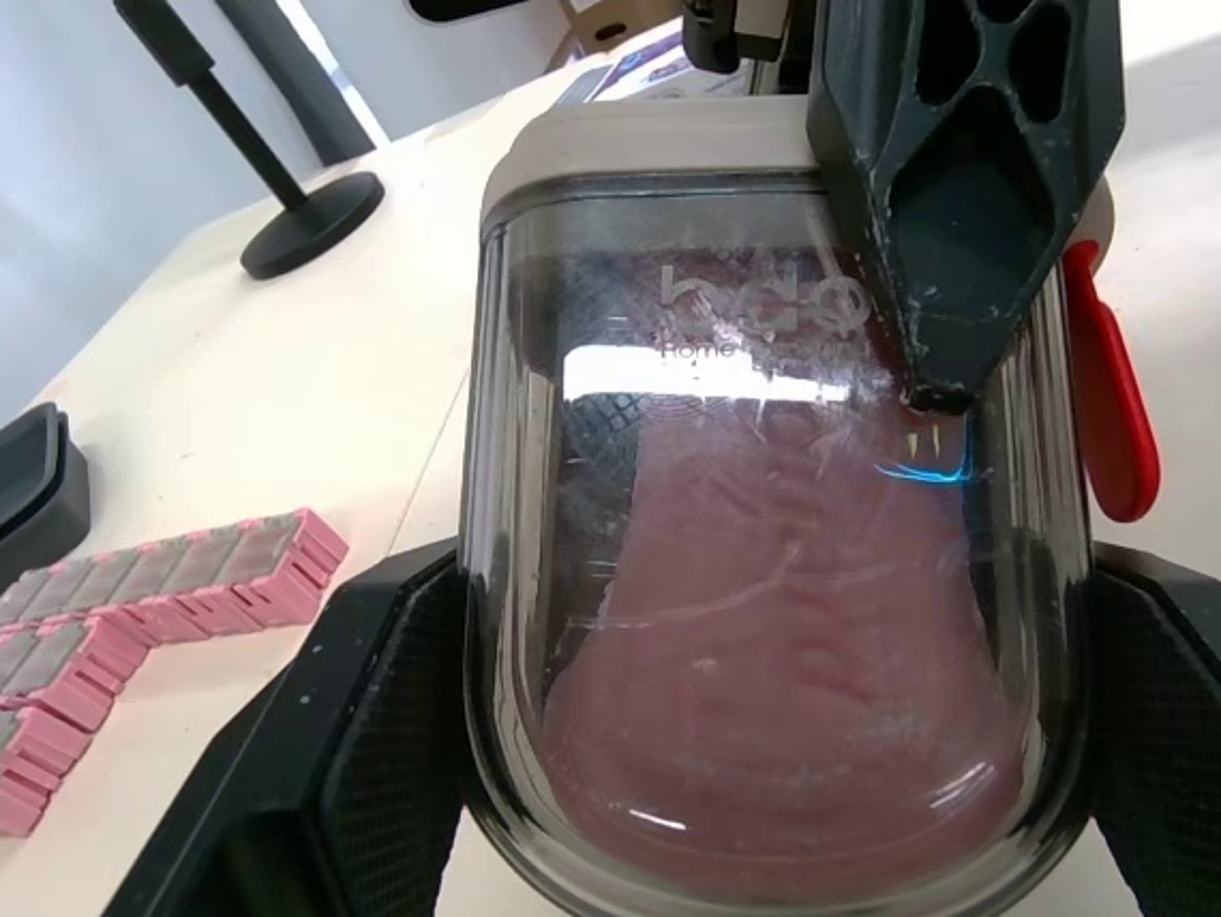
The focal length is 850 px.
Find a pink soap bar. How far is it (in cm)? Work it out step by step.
Position in the image: (782, 723)
Edge pixels: (779, 402), (784, 901)
Apparent size = sqrt((784 - 779)^2 + (901 - 402)^2) = 499 px
Real size: about 4.6 cm
Distance from the camera = focal length * real size / apparent size = 850 * 4.6 / 499 = 7.8 cm
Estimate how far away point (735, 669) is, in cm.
7.9
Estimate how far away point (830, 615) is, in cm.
7.9
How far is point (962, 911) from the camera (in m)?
0.08
